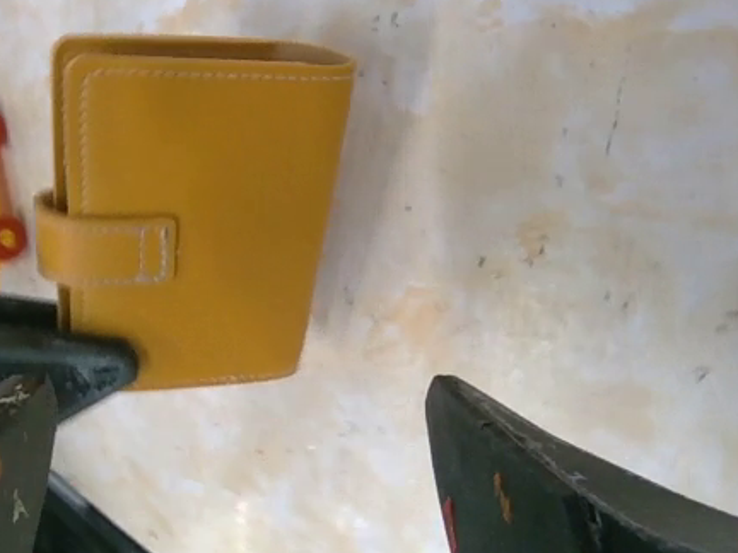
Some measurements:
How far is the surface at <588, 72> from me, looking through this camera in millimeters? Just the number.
182
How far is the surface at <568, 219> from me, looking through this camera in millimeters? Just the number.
193
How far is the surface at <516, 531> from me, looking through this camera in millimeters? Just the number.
103
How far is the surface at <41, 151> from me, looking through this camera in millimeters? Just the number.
382
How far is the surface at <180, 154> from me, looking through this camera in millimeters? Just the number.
178
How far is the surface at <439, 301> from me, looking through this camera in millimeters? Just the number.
224
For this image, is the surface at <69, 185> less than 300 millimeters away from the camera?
yes
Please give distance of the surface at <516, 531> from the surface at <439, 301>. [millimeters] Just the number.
123
